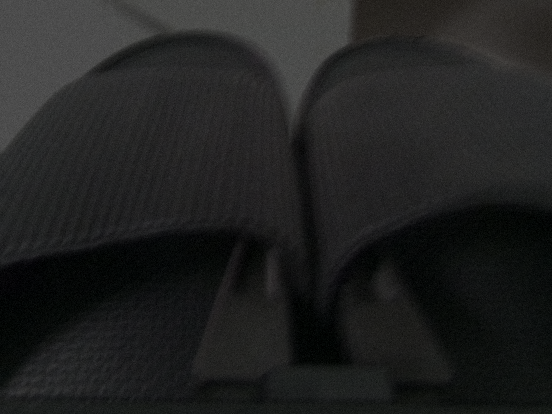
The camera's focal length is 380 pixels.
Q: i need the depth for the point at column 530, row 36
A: It's about 19.0 inches away.
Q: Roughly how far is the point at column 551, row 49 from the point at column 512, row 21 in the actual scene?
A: They're about 2.5 inches apart.
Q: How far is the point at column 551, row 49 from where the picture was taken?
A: 18.6 inches, roughly.
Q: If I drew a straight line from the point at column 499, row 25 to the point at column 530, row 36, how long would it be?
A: 1.6 inches or so.
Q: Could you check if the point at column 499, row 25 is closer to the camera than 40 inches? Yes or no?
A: yes
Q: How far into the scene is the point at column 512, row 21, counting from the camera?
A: Its depth is about 19.5 inches.
